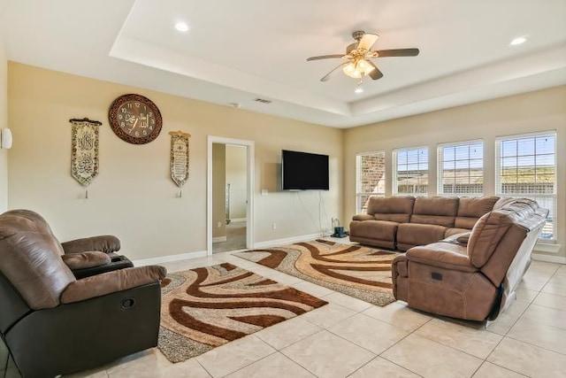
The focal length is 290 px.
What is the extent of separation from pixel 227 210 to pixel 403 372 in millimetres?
8933

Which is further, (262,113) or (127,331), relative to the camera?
(262,113)

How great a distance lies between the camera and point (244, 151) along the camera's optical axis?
422 inches

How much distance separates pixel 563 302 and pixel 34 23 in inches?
239

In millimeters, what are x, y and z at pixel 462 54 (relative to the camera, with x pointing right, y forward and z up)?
(2477, 4008, 1859)

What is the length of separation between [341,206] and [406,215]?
2089 millimetres

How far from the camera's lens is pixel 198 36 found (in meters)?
3.50

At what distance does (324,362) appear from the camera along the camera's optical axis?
204 centimetres

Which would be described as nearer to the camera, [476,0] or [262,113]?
[476,0]

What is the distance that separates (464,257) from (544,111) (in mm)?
3910

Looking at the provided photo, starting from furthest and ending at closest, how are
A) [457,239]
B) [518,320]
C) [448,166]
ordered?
[448,166], [457,239], [518,320]

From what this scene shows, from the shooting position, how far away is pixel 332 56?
3232 mm

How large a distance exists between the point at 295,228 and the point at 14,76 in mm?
5291

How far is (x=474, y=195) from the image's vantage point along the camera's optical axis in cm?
555

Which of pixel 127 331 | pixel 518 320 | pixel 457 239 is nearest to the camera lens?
pixel 127 331

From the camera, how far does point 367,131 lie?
7262 mm

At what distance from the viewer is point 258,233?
6.02 metres

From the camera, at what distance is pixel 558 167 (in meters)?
4.63

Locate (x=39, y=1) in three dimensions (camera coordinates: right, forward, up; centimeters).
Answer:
(-210, 250, 162)

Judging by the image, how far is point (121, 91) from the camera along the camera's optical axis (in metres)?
4.36

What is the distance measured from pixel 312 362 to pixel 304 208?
4.88 m

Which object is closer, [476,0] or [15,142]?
[476,0]

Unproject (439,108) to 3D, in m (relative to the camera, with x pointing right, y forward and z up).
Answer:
(3.15, 5.81, 1.61)
